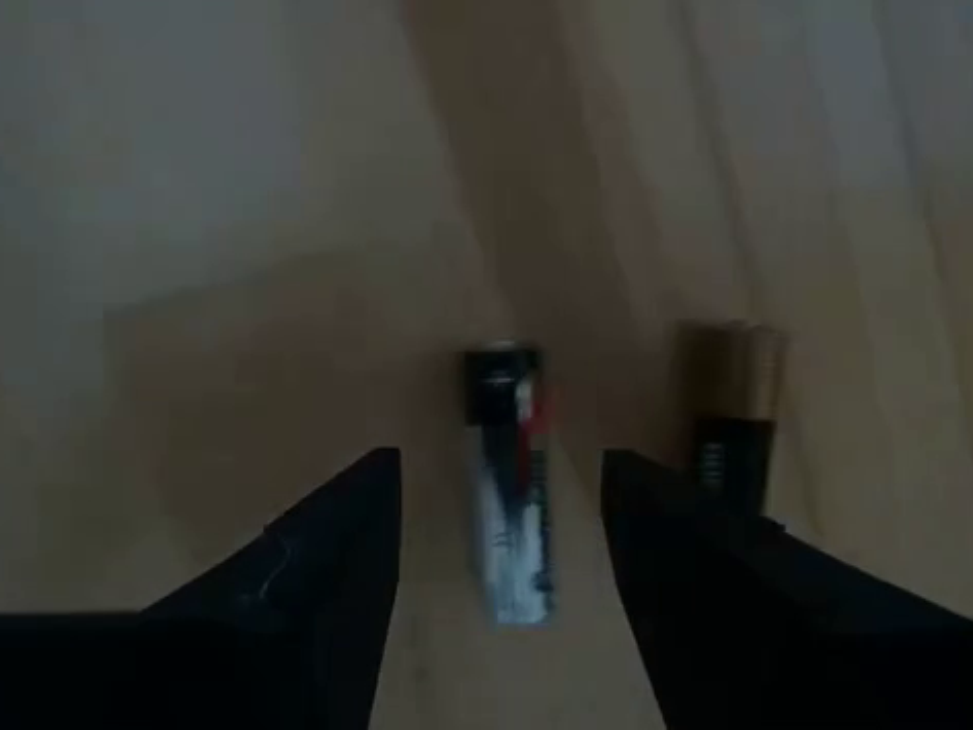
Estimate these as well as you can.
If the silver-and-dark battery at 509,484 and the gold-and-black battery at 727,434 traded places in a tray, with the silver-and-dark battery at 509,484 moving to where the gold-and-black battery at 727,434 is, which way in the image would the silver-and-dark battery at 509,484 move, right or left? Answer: Right.
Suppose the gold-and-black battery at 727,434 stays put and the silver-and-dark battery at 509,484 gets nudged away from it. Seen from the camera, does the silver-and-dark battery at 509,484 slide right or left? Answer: Left.
